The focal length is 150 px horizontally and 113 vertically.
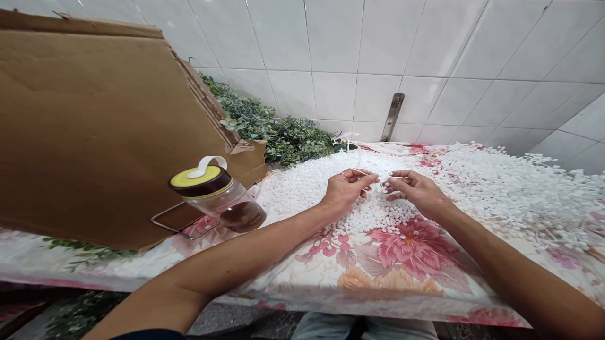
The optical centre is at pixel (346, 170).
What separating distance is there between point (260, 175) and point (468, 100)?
2.532 ft

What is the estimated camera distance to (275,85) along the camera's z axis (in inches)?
20.62

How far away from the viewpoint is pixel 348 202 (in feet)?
0.907

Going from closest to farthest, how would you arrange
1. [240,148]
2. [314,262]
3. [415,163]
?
[314,262] < [240,148] < [415,163]

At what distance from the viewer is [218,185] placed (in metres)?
0.228

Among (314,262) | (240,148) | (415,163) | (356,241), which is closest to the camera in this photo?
(314,262)

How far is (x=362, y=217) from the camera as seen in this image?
33.7cm

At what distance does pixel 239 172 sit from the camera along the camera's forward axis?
379 millimetres

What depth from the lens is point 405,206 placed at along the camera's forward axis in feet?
1.225

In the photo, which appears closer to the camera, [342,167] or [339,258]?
[339,258]

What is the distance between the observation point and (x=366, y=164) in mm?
452

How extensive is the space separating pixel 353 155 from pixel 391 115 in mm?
280

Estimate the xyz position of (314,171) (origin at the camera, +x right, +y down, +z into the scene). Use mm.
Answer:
(-92, 4, 443)

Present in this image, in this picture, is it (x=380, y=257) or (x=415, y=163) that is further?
(x=415, y=163)

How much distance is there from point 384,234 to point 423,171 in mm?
290

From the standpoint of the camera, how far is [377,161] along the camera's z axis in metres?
0.495

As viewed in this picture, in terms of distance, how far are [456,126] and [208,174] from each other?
810 mm

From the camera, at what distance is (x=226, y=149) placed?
12.84 inches

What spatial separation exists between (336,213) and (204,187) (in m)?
0.202

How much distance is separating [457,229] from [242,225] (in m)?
0.389

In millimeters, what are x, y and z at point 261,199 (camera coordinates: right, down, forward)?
(-215, 99, 387)

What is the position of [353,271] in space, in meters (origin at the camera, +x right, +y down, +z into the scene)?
(0.013, 0.228, 0.259)

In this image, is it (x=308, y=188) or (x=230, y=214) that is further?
(x=308, y=188)
